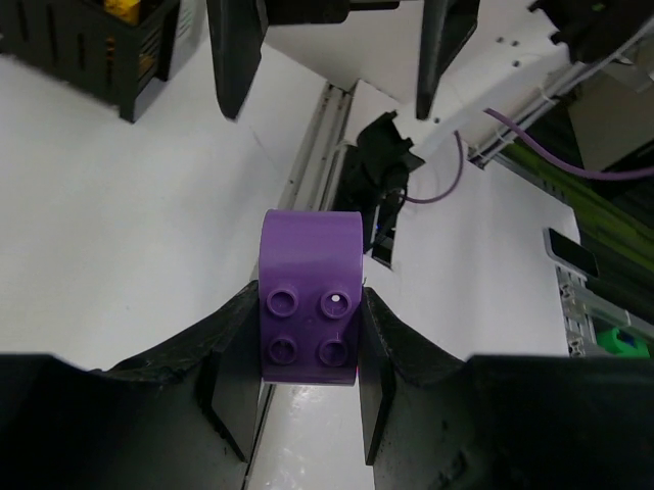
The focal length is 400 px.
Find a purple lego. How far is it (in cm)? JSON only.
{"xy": [312, 250], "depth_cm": 12.4}
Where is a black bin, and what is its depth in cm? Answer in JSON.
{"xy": [112, 58], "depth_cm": 44.8}
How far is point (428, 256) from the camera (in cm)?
65.9
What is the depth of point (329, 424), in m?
0.454
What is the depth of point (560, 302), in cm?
76.2
